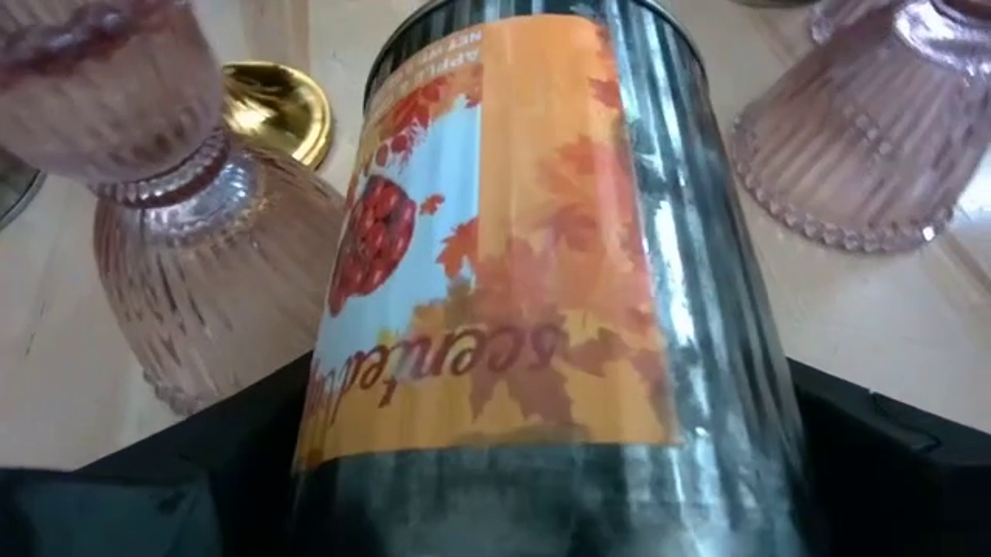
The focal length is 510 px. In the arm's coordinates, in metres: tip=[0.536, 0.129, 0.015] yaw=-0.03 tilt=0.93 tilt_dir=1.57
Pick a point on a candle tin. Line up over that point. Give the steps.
Candle tin: pixel (534, 248)
Where the gripper would land: (542, 361)
Offset right in the image ≈ -0.003 m
Offset up in the image ≈ -0.004 m
Image right, in the arm's axes = (cos(yaw), sin(yaw)) = (cos(-0.03), sin(-0.03)) = (1.000, -0.030)
Image up, in the arm's axes = (-sin(yaw), cos(yaw)) = (0.030, 1.000)
Move = offset right · image right + offset up · image up = -0.003 · (1.000, -0.030) + (-0.004) · (0.030, 1.000) = (-0.003, -0.004) m
Goal = tip + move = (0.536, 0.129) + (-0.003, -0.004) = (0.533, 0.125) m
Length of the move = √((-0.003)² + (-0.004)²) = 0.005 m
Lined up before moving (within 0.02 m)? 0.005 < 0.02, so yes
